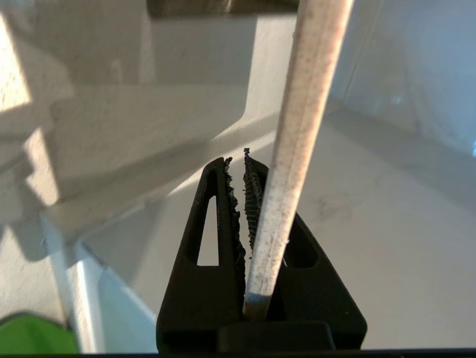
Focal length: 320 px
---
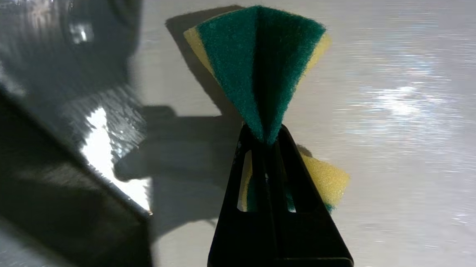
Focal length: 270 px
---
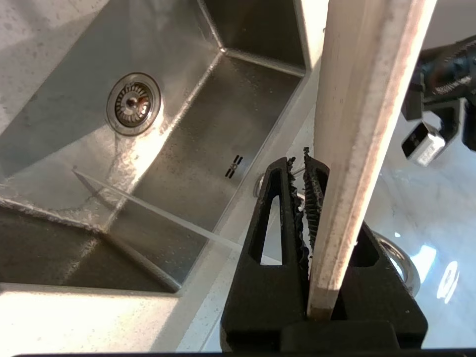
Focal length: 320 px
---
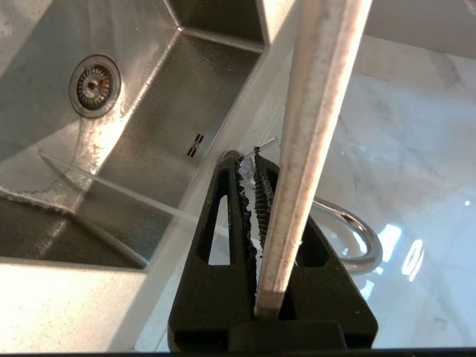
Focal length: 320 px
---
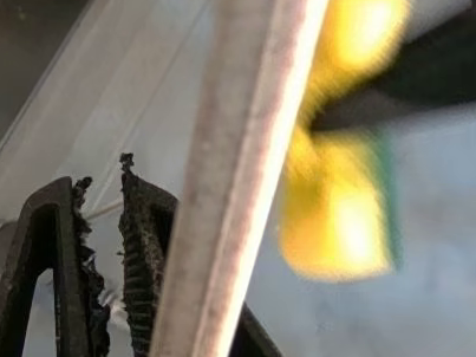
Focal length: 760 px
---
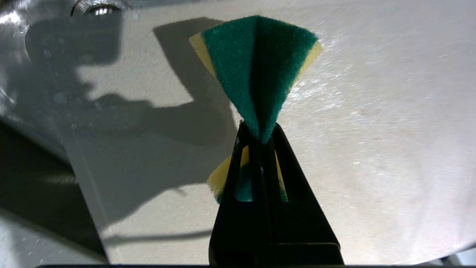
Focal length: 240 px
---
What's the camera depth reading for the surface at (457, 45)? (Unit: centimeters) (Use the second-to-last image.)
24.8 cm or so.

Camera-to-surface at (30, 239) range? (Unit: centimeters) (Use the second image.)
I'd say 21.1 cm.

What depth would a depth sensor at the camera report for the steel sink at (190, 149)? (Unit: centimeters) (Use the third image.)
I'd estimate 64.2 cm.

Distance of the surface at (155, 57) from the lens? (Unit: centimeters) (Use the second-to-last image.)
About 73.5 cm from the camera.

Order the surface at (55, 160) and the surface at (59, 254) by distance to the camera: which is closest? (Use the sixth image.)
The surface at (59, 254) is the nearer one.

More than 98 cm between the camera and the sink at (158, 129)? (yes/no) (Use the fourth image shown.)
No.

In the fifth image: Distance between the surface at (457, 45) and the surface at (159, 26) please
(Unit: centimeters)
Just about 52.8 cm.

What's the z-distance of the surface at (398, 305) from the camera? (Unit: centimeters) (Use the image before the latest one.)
Estimated at 68.3 cm.

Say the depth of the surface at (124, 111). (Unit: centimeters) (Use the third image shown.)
Looks like 57.7 cm.

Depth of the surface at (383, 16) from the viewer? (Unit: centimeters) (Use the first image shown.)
60.2 cm or so.

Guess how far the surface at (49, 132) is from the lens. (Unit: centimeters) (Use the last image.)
Estimated at 42.3 cm.

